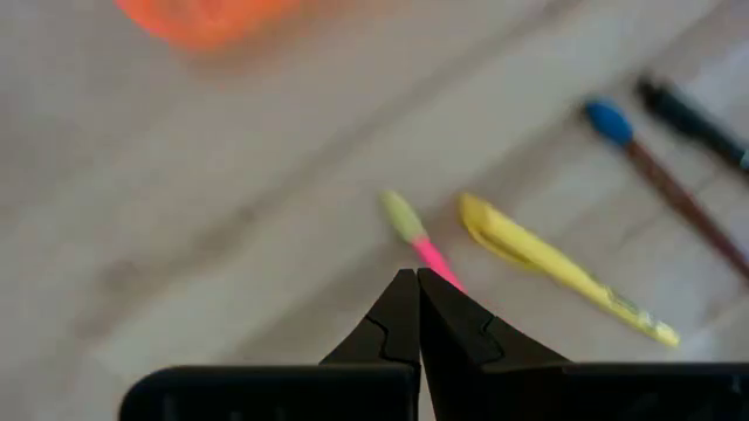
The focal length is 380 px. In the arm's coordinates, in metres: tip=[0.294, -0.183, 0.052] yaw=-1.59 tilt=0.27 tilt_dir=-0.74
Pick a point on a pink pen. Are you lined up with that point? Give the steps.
Pink pen: pixel (413, 228)
Where the gripper would land: (375, 236)
Gap right in the picture ≈ 0.017 m
Gap up in the picture ≈ 0.003 m
Picture right, in the arm's axes = (cos(yaw), sin(yaw)) = (cos(-1.59), sin(-1.59)) = (-0.019, -1.000)
Picture up, in the arm's axes = (-sin(yaw), cos(yaw)) = (1.000, -0.019)
Move = gap right × picture right + gap up × picture up = 0.017 × (-0.019, -1.000) + 0.003 × (1.000, -0.019) = (0.003, -0.017) m
Target = tip + move = (0.294, -0.183) + (0.003, -0.017) = (0.297, -0.200) m
Length of the move = √(0.003² + (-0.017)²) = 0.017 m
Lined up (within 0.02 m)? 0.017 < 0.02, so yes
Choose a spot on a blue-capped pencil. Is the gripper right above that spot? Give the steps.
Blue-capped pencil: pixel (661, 176)
Where the gripper would land: (375, 236)
Gap right in the picture ≈ 0.145 m
Gap up in the picture ≈ 0.026 m
Picture right, in the arm's axes = (cos(yaw), sin(yaw)) = (cos(-1.59), sin(-1.59)) = (-0.019, -1.000)
Picture up, in the arm's axes = (-sin(yaw), cos(yaw)) = (1.000, -0.019)
Move = gap right × picture right + gap up × picture up = 0.145 × (-0.019, -1.000) + 0.026 × (1.000, -0.019) = (0.023, -0.145) m
Target = tip + move = (0.294, -0.183) + (0.023, -0.145) = (0.317, -0.328) m
Length of the move = √(0.023² + (-0.145)²) = 0.147 m
Lined up (within 0.02 m)? 0.147 ≥ 0.02, so no
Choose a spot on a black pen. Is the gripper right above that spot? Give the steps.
Black pen: pixel (696, 111)
Where the gripper would land: (375, 236)
Gap right in the picture ≈ 0.157 m
Gap up in the picture ≈ 0.057 m
Picture right, in the arm's axes = (cos(yaw), sin(yaw)) = (cos(-1.59), sin(-1.59)) = (-0.019, -1.000)
Picture up, in the arm's axes = (-sin(yaw), cos(yaw)) = (1.000, -0.019)
Move = gap right × picture right + gap up × picture up = 0.157 × (-0.019, -1.000) + 0.057 × (1.000, -0.019) = (0.054, -0.158) m
Target = tip + move = (0.294, -0.183) + (0.054, -0.158) = (0.348, -0.341) m
Length of the move = √(0.054² + (-0.158)²) = 0.167 m
Lined up (within 0.02 m)? 0.167 ≥ 0.02, so no
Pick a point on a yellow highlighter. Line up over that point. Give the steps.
Yellow highlighter: pixel (550, 267)
Where the gripper would land: (375, 236)
Gap right in the picture ≈ 0.083 m
Gap up in the picture ≈ -0.017 m
Picture right, in the arm's axes = (cos(yaw), sin(yaw)) = (cos(-1.59), sin(-1.59)) = (-0.019, -1.000)
Picture up, in the arm's axes = (-sin(yaw), cos(yaw)) = (1.000, -0.019)
Move = gap right × picture right + gap up × picture up = 0.083 × (-0.019, -1.000) + (-0.017) × (1.000, -0.019) = (-0.019, -0.083) m
Target = tip + move = (0.294, -0.183) + (-0.019, -0.083) = (0.275, -0.266) m
Length of the move = √((-0.019)² + (-0.083)²) = 0.085 m
Lined up before moving (within 0.02 m)? 0.085 ≥ 0.02, so no
